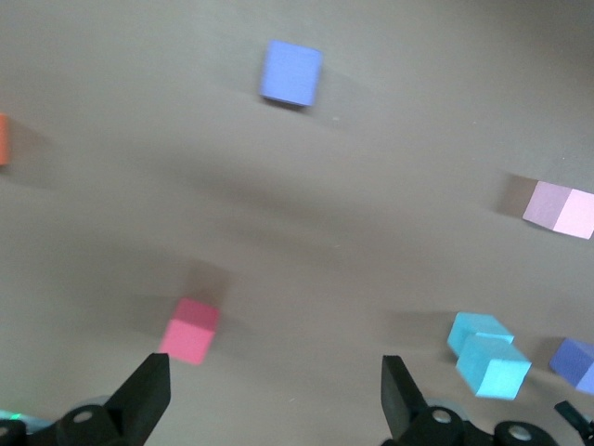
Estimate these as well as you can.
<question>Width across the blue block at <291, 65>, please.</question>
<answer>approx. 6.0 cm</answer>
